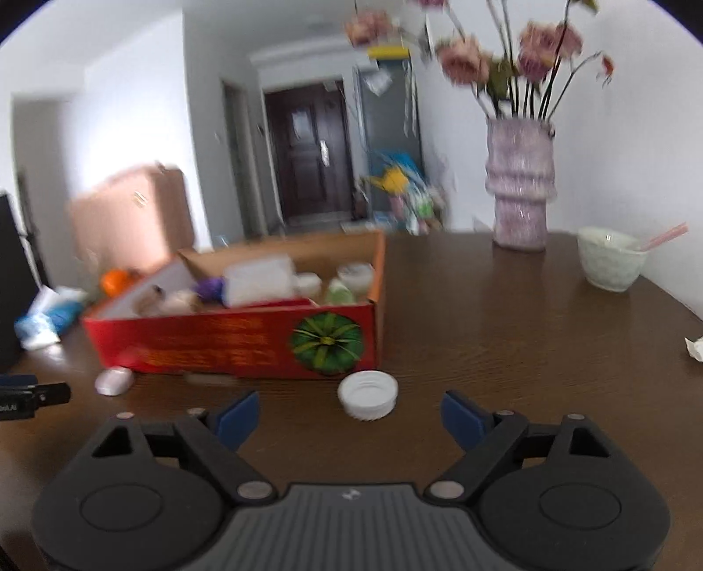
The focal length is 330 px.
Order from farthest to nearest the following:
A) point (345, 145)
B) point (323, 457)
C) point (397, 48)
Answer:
point (345, 145)
point (397, 48)
point (323, 457)

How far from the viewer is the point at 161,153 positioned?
2.337 m

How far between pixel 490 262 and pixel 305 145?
464.5cm

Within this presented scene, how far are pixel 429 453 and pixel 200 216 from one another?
304.0 centimetres

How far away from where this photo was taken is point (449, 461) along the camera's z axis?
0.187 m

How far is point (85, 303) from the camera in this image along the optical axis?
541 millimetres

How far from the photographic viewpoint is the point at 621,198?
1.393 ft

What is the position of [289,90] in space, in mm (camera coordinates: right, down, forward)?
(-926, -3334, 3900)

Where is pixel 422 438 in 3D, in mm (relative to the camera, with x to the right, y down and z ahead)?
(47, 83, 208)

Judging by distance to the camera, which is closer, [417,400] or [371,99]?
[417,400]

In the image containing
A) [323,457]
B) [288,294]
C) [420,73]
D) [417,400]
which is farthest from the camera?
[420,73]

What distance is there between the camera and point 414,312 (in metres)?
0.367

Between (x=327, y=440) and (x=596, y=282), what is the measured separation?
420 mm

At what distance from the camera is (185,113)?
217.5cm

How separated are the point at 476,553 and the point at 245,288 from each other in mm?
379

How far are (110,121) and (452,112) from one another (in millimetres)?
3129

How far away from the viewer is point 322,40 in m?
3.252

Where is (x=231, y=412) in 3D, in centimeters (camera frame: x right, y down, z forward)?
(-4.2, 3.3, 10.4)

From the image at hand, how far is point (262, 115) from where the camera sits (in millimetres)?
4038

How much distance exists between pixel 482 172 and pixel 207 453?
5.024 ft

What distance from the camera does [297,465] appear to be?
0.198 metres

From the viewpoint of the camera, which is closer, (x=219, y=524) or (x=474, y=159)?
(x=219, y=524)

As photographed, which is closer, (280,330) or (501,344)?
(280,330)
